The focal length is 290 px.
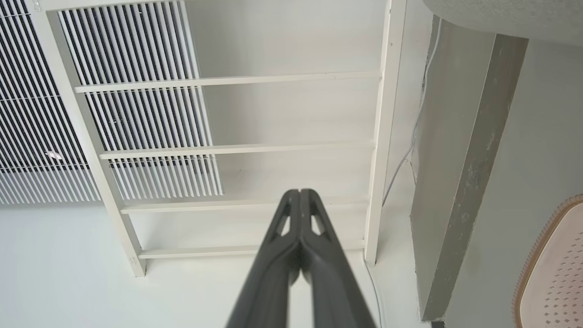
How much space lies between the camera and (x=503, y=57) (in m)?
0.600

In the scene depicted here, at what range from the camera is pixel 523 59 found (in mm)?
599

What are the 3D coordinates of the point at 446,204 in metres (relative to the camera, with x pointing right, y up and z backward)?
(0.438, -0.114, -0.807)

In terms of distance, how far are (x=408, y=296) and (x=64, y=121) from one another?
4.427ft

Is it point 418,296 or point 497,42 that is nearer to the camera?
point 497,42

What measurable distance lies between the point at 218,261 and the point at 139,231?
32.2 centimetres

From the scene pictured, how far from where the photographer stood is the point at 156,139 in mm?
856

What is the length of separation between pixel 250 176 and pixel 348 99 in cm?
47.1

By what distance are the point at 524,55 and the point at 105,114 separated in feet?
3.416

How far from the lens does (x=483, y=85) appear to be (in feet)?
2.075

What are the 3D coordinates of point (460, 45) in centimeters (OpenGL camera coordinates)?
(42.0, 29.3, -71.9)

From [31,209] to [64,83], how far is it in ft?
2.268

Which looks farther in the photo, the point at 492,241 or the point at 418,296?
the point at 418,296

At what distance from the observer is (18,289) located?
3.362ft

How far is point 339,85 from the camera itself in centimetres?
100.7

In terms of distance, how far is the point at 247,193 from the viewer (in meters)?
1.172

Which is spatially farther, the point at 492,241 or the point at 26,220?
the point at 26,220

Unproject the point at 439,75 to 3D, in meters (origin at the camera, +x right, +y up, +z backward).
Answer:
(0.425, 0.253, -0.828)

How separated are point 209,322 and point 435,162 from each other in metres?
0.919

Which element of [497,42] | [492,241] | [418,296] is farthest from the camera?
[418,296]

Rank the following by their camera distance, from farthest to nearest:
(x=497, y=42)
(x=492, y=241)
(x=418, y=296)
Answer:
(x=418, y=296) → (x=492, y=241) → (x=497, y=42)

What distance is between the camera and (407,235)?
1070 mm

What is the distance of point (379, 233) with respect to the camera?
42.15 inches
